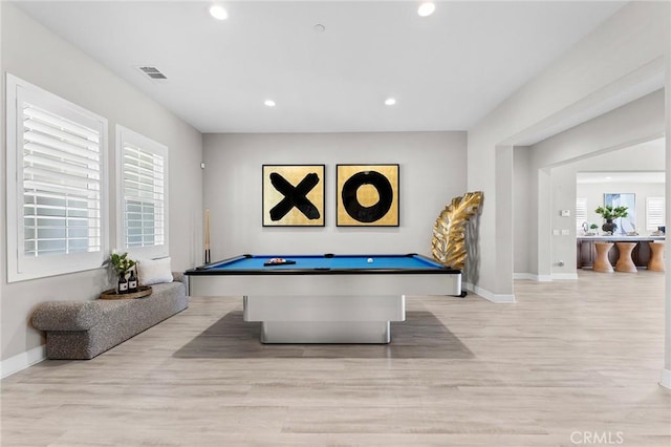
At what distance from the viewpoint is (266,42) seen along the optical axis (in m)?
2.84

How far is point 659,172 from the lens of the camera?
7.50 metres

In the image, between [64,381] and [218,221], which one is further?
[218,221]

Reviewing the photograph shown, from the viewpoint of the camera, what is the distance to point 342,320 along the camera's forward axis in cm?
296

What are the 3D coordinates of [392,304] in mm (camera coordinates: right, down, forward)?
(533, 757, 2941)

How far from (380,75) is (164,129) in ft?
10.1

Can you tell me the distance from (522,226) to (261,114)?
5.63 m

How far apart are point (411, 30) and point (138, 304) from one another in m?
3.69

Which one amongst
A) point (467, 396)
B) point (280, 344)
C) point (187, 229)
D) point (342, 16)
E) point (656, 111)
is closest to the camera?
point (467, 396)

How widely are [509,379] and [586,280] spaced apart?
5889 mm

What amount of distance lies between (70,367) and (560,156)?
731 centimetres

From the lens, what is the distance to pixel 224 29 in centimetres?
265

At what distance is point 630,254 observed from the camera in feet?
26.3

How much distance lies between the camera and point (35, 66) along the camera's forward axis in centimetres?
258

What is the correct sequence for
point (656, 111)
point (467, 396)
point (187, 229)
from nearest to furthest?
point (467, 396) < point (656, 111) < point (187, 229)

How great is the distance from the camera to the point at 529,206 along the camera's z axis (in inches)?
260

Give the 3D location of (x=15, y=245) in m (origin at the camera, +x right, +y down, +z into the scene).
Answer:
(-2.42, 0.16, 2.39)

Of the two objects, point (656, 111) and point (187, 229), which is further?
point (187, 229)

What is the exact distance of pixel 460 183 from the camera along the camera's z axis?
5.65 meters

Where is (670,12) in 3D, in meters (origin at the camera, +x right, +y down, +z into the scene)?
(2.14, -1.35, 2.02)

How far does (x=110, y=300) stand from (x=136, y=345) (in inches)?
20.5

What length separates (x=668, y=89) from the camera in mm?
2129

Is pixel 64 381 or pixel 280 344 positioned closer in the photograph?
pixel 64 381
